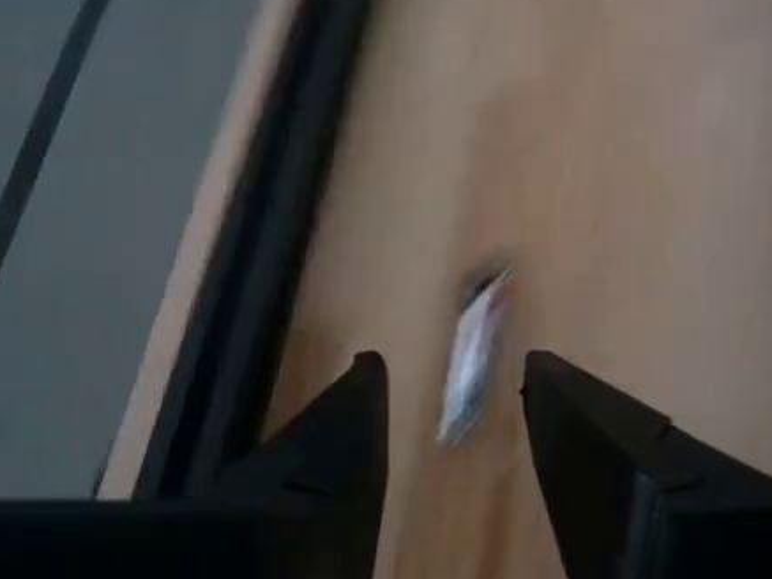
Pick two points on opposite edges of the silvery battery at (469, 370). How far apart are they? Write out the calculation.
True size ≈ 4.5 cm
Endpoints: (453, 443), (491, 274)
Size in the image = sqrt((491 - 453)^2 + (443 - 274)^2) = 173 px
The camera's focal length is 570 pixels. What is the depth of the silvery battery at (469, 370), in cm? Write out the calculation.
Depth = focal length * true size / size in the image = 570 * 4.5 / 173 = 14.8 cm
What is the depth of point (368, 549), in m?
0.083
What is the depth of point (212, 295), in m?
0.147
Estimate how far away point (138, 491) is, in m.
0.137
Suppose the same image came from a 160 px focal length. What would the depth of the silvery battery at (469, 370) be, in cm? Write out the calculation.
Depth = focal length * true size / size in the image = 160 * 4.5 / 173 = 4.2 cm
